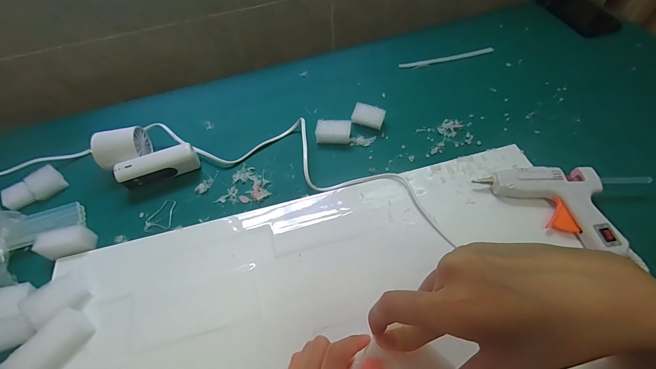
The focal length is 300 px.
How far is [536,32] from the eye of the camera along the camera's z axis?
572mm

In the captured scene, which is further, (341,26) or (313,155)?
(341,26)

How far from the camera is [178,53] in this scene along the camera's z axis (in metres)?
0.610

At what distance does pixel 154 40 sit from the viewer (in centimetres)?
57.4

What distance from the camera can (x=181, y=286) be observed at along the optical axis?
13.01 inches

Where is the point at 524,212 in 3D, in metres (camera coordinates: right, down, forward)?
(0.234, 0.034, 0.360)

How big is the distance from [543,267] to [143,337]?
348 mm

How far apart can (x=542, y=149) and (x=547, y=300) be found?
36.9cm

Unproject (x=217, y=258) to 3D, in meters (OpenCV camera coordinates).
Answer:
(-0.126, 0.085, 0.346)

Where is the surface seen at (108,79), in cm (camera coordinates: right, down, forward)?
(-42.9, -20.6, 59.1)

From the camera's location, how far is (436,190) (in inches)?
15.06

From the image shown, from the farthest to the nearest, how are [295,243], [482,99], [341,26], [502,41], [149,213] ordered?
[341,26] → [502,41] → [482,99] → [149,213] → [295,243]

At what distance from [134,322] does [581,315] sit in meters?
0.367

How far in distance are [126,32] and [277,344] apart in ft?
1.928

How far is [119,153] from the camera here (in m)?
0.394

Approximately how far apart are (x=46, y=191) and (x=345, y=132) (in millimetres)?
413

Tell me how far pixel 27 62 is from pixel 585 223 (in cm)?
86.5

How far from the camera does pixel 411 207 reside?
1.214 feet

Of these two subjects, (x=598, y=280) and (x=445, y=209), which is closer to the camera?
(x=598, y=280)

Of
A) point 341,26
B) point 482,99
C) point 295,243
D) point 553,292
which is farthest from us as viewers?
point 341,26

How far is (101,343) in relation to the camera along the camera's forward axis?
0.984 feet

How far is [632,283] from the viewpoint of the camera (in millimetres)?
129
